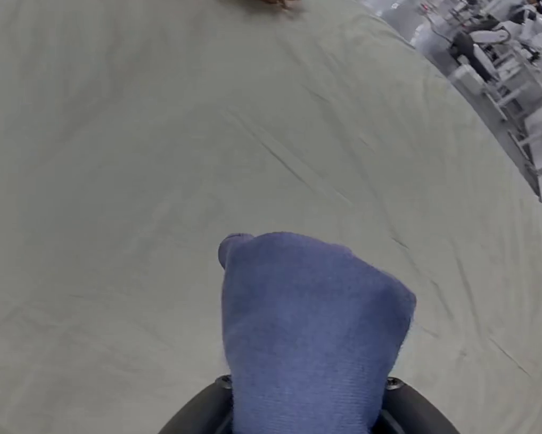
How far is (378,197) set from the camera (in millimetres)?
365

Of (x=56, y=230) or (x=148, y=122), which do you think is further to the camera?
(x=148, y=122)

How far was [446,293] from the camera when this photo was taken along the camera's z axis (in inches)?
14.48

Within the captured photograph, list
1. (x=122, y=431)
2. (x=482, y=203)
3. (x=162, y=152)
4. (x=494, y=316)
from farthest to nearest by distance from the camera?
1. (x=482, y=203)
2. (x=494, y=316)
3. (x=162, y=152)
4. (x=122, y=431)

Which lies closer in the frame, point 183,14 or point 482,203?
point 183,14

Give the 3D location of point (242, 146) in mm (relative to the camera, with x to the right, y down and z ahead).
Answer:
(-30, -71, 302)

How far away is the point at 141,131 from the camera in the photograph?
0.259 meters

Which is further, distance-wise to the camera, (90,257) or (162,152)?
(162,152)

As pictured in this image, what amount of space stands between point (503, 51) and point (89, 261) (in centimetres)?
426.3

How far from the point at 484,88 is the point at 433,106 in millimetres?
2927

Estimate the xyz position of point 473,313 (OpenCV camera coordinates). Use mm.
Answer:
(312, 150, 385)

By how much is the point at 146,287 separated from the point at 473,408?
470 mm

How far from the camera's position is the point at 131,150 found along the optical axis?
249 mm

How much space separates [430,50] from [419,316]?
263.3 cm

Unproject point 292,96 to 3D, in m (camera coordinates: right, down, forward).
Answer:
(0.024, -0.149, 0.357)

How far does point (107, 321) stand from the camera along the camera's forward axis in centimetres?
19.8

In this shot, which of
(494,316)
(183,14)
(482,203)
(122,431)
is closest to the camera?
(122,431)

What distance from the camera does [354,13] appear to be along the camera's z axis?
530mm

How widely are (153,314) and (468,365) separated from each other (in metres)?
0.425

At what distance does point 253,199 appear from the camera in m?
0.287

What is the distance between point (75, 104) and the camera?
238mm

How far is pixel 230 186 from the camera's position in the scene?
28.1cm

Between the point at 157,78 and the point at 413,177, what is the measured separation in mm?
365
